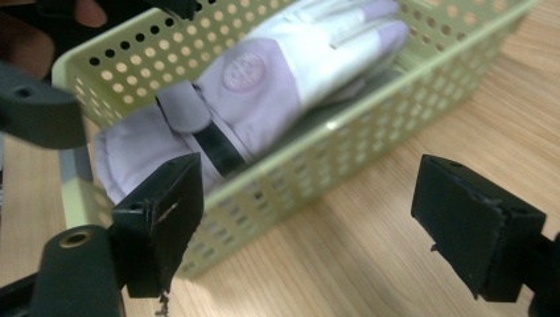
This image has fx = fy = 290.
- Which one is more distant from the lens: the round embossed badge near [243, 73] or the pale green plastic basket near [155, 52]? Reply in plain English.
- Given the round embossed badge near [243, 73] and the pale green plastic basket near [155, 52], the farther one from the lens is the pale green plastic basket.
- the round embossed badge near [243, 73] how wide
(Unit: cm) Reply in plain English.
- In reality, the round embossed badge near [243, 73] is 3.0cm wide.
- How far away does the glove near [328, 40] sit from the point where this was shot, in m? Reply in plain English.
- Along the camera's viewing axis, the glove near [328, 40] is 0.193m out.
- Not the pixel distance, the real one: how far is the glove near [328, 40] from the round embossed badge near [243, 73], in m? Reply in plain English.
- The direct distance between the glove near [328, 40] and the round embossed badge near [243, 73] works out to 0.061m.
